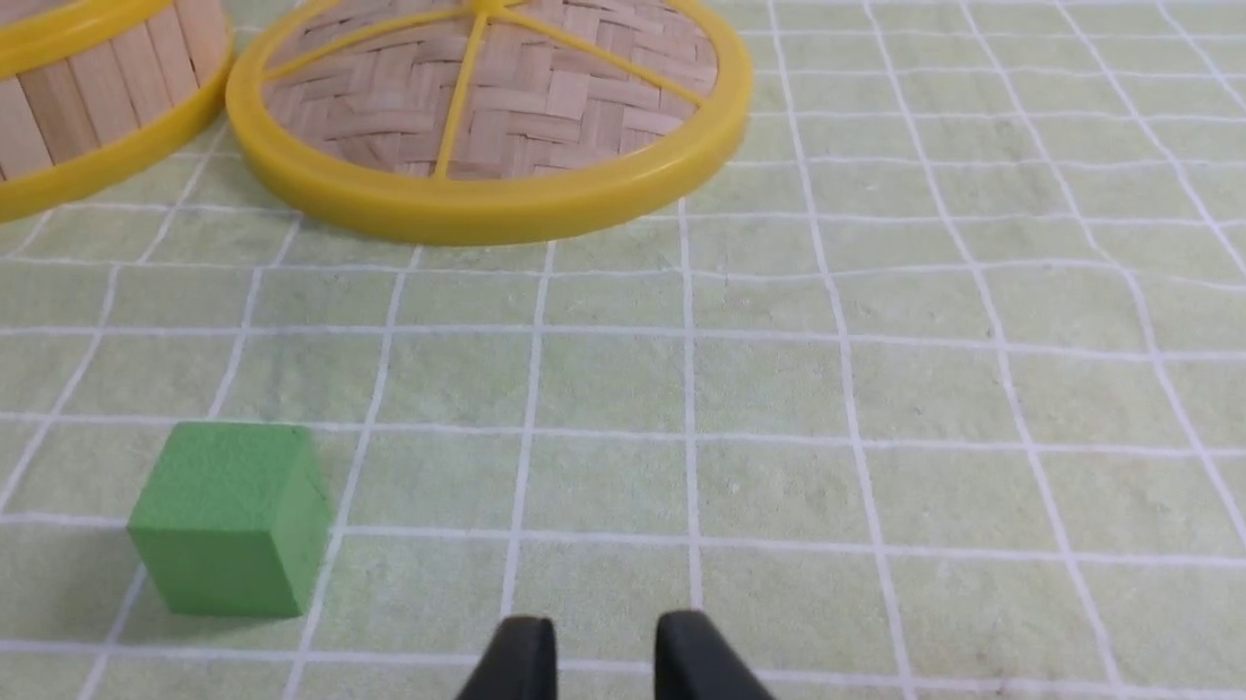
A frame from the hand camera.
Prompt: Give me the width of the small green cube, please. Round it.
Response: Roughly 5 cm.

Prompt: Tell me the distance from the viewpoint to the small green cube. Round it.
Response: Roughly 24 cm.

